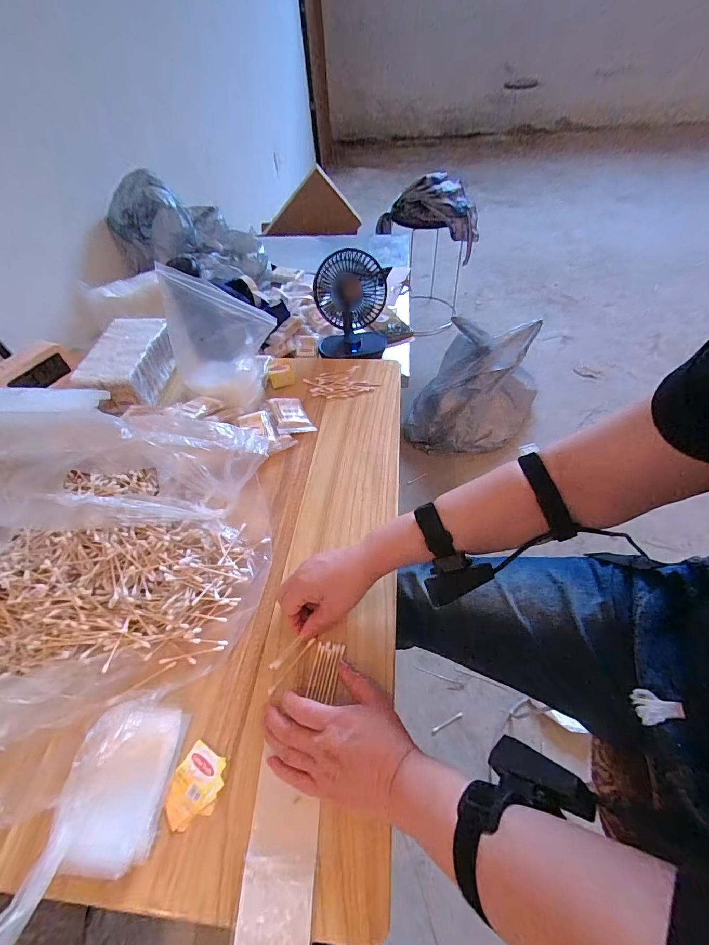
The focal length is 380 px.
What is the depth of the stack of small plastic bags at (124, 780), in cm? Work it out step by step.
Edge pixels: (145, 703), (94, 878)
Physical size ≈ 16.6 cm
Apparent size = √((145 - 94)² + (878 - 703)²) = 182 px
Depth = focal length × physical size / apparent size = 380 × 16.6 / 182 = 34.7 cm
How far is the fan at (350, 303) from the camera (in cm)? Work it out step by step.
Edge pixels: (350, 248), (350, 358)
Physical size ≈ 24.5 cm
Apparent size = 358 - 248 = 110 px
Depth = focal length × physical size / apparent size = 380 × 24.5 / 110 = 84.6 cm
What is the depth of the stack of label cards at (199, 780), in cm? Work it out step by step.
Edge pixels: (209, 746), (172, 832)
Physical size ≈ 8.9 cm
Apparent size = √((209 - 172)² + (832 - 746)²) = 94 px
Depth = focal length × physical size / apparent size = 380 × 8.9 / 94 = 36.0 cm
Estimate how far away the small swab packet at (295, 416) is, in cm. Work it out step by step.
Edge pixels: (268, 400), (316, 430)
Physical size ≈ 9.9 cm
Apparent size = √((316 - 268)² + (430 - 400)²) = 57 px
Depth = focal length × physical size / apparent size = 380 × 9.9 / 57 = 66.0 cm
